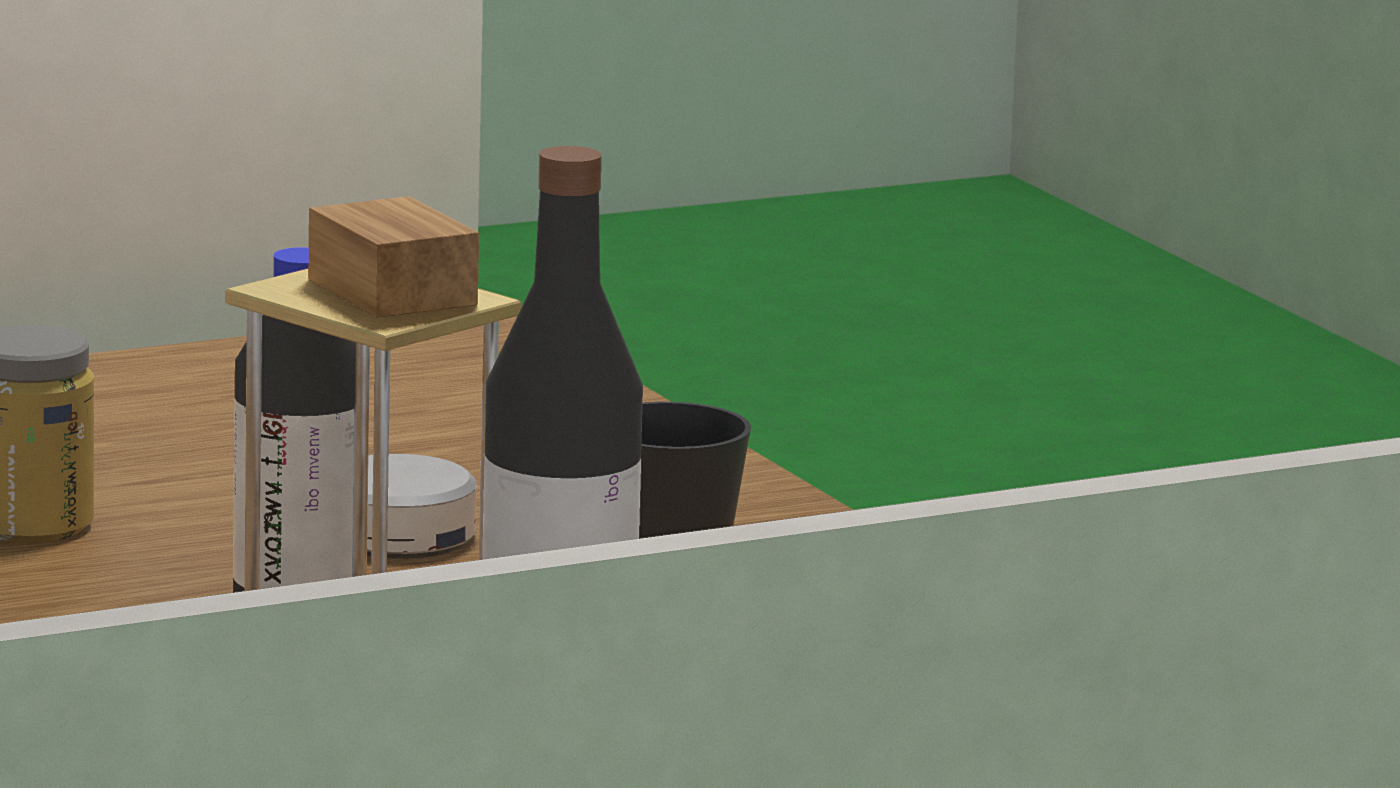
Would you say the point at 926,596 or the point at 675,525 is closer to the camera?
the point at 926,596

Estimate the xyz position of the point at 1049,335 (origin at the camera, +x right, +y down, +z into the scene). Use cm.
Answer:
(40.2, -6.7, 675.9)

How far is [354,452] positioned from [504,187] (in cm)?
412.0

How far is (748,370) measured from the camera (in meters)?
6.59

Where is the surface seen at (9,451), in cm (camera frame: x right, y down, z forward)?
(-37.1, 3.1, 315.2)

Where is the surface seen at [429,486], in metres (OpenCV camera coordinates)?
(-0.146, 0.050, 3.176)

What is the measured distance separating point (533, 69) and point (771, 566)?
458.9 centimetres

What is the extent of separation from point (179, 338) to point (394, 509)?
0.51 meters

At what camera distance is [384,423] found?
290.1cm

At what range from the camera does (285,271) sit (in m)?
3.03

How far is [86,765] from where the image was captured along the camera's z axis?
2425mm

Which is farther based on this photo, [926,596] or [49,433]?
[49,433]

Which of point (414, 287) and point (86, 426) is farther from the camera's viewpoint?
point (86, 426)

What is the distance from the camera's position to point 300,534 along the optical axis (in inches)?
119.86

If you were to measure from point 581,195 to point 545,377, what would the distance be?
8.9cm

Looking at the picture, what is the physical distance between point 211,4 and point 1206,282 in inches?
139.35

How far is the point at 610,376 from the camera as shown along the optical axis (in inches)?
110.93

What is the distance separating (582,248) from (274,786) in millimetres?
432

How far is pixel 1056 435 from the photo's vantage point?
638.5 cm

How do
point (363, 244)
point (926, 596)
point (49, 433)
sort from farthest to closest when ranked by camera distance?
point (49, 433) > point (363, 244) > point (926, 596)

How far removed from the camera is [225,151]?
11.834ft

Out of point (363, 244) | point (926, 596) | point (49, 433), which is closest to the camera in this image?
point (926, 596)

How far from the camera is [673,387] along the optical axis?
6514 millimetres
